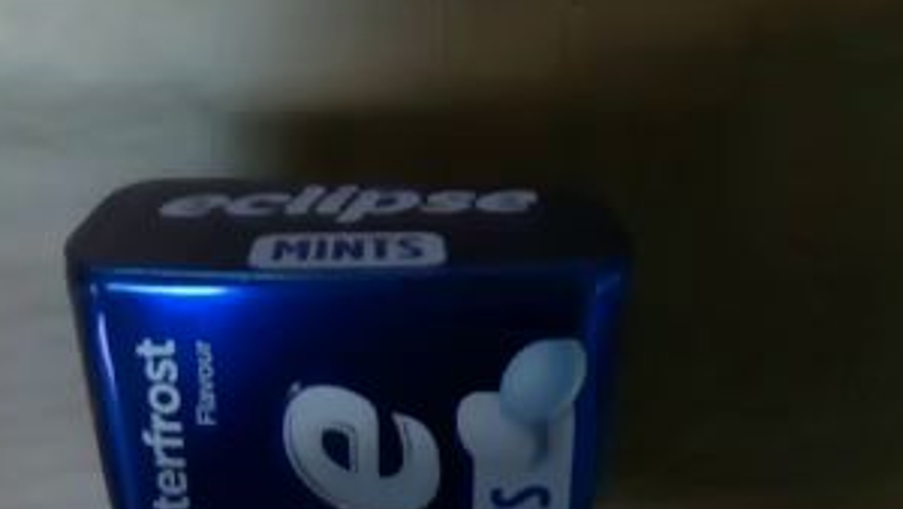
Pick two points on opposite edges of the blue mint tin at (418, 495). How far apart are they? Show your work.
Real size ≈ 3.4 cm
Edges: (112, 495), (591, 495)
Size in the image = 591 − 112 = 479 px
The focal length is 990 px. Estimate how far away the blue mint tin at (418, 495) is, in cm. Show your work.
Distance = focal length × real size / size in the image = 990 × 3.4 / 479 = 7.0 cm
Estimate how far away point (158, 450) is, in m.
0.069
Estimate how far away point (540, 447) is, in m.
0.068
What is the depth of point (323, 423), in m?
0.067
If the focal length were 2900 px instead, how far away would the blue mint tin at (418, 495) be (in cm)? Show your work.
Distance = focal length × real size / size in the image = 2900 × 3.4 / 479 = 20.6 cm
